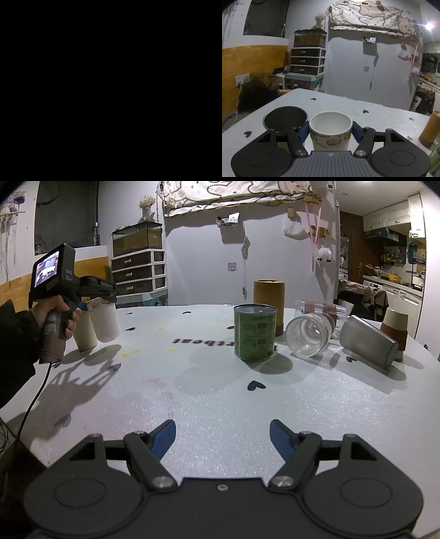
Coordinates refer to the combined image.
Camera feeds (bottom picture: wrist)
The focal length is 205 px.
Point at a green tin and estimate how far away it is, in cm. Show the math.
Pixel: (255, 335)
Endpoints: (234, 332), (275, 332)
Span in the image = 275 - 234 = 41 px
True span ~ 6.9 cm
Depth = focal length * true span / span in the image = 205 * 6.9 / 41 = 34.5 cm
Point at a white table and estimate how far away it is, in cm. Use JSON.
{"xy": [206, 396], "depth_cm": 26.0}
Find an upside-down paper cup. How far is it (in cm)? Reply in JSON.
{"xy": [395, 330], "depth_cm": 30.9}
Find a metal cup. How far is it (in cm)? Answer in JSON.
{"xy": [368, 342], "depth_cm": 31.1}
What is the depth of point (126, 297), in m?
1.109
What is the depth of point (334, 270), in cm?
101.0
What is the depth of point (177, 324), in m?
0.536
